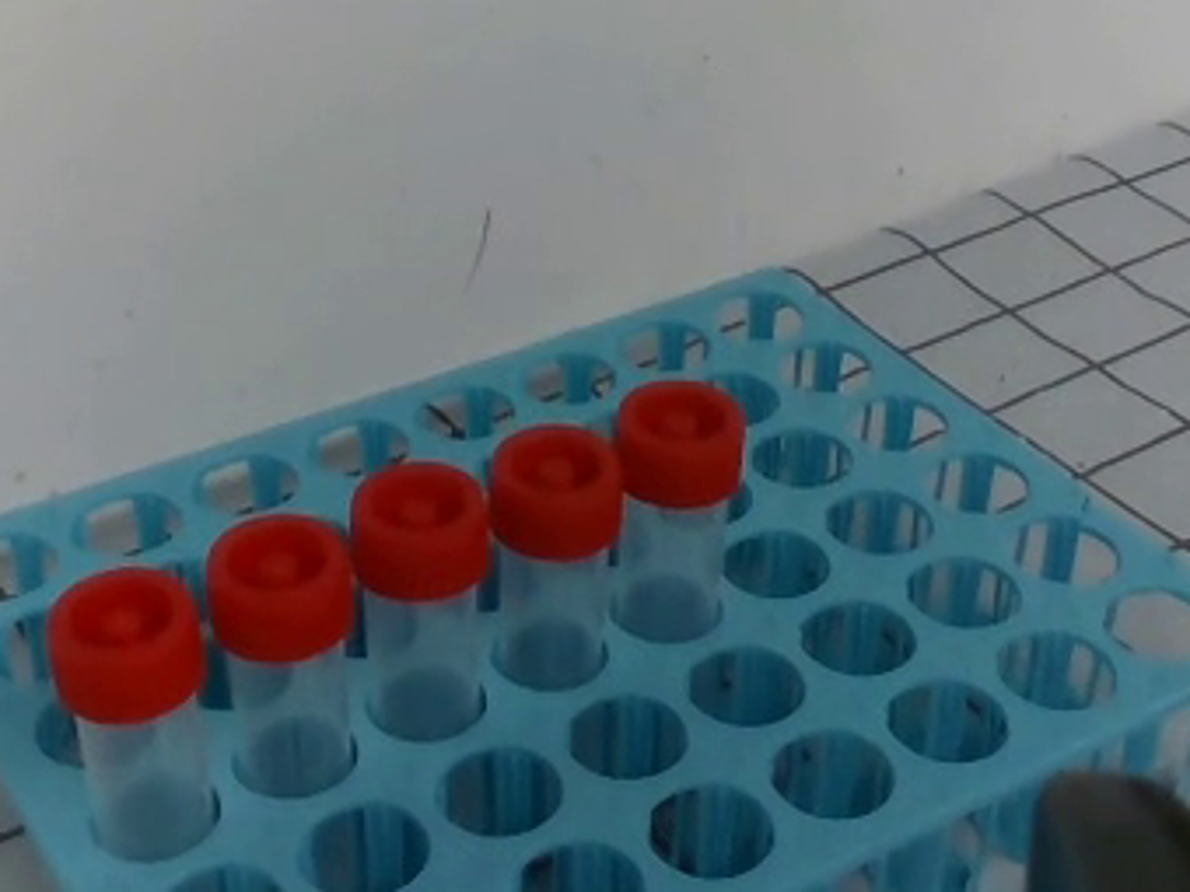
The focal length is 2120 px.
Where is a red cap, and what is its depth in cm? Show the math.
Position in the image: (278, 575)
Endpoints: (280, 515), (280, 662)
Size in pixels = 662 - 515 = 147 px
Real size ~ 3.2 cm
Distance = focal length * real size / size in pixels = 2120 * 3.2 / 147 = 46.1 cm
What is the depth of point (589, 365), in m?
0.61
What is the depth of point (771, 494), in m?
0.55
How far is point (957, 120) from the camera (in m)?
0.75
